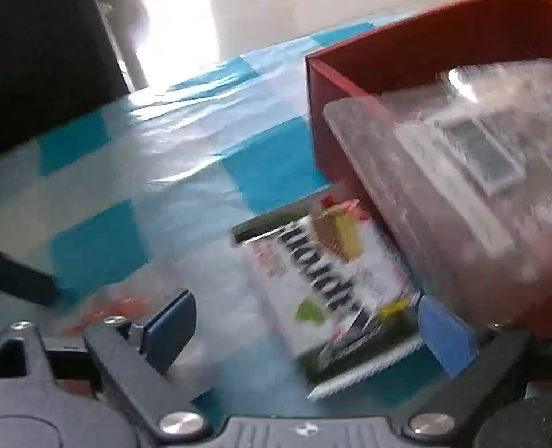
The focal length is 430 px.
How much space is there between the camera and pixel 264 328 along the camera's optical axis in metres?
0.180

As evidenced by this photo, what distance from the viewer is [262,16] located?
0.903 m

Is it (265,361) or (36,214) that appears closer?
(265,361)

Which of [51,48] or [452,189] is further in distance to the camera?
[51,48]

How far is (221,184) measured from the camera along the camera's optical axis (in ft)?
0.751

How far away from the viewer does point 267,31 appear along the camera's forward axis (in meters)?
0.856

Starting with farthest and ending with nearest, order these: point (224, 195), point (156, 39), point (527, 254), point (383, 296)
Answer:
point (156, 39) → point (224, 195) → point (383, 296) → point (527, 254)

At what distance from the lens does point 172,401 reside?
0.065 m

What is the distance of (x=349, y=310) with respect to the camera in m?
0.161

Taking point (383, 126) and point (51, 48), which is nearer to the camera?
point (383, 126)

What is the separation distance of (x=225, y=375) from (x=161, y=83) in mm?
219

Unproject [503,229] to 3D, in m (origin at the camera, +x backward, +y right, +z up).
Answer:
(-0.108, 0.064, -0.002)

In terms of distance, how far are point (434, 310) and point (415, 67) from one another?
0.149m

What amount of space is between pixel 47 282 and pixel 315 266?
0.133 meters

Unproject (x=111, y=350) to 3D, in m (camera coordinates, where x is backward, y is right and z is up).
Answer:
(-0.081, -0.034, -0.026)

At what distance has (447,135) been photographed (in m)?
0.133

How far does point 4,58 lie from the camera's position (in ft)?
0.863

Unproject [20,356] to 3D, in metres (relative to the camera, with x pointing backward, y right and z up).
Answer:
(-0.076, -0.055, -0.029)

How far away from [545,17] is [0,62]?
395 millimetres

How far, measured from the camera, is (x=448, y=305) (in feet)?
0.351

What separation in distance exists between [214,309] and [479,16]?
0.710ft

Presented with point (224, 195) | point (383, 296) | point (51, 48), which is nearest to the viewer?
point (383, 296)

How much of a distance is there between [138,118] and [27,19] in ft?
0.408
